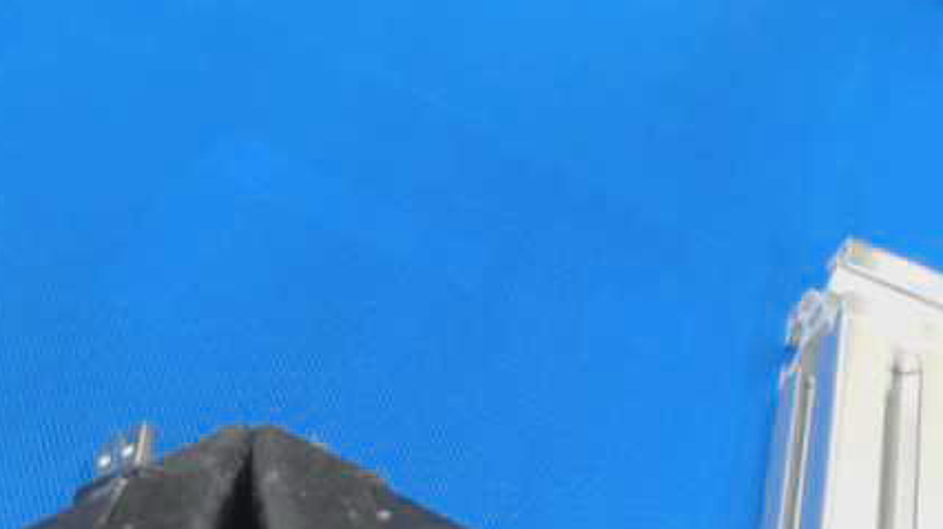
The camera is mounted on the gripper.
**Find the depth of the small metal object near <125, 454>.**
10.7in

